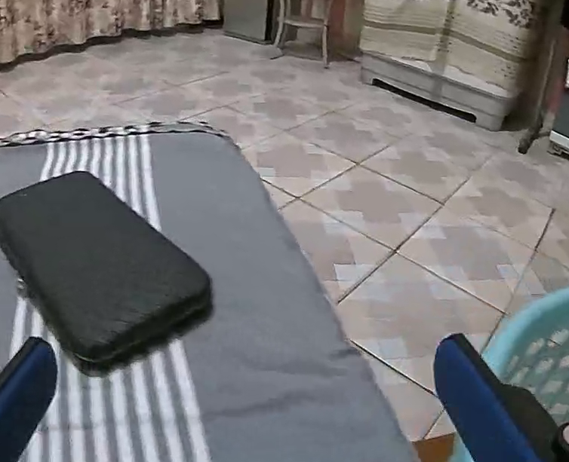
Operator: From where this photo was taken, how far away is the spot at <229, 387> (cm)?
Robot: 19.6 cm.
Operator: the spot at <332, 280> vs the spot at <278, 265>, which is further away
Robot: The spot at <332, 280>.
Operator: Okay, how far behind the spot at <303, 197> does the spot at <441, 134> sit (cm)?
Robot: 45.2 cm.
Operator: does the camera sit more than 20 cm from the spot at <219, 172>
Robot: Yes.
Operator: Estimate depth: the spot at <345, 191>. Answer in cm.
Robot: 127.1 cm.
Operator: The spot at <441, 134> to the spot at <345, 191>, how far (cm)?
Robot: 64.9 cm.
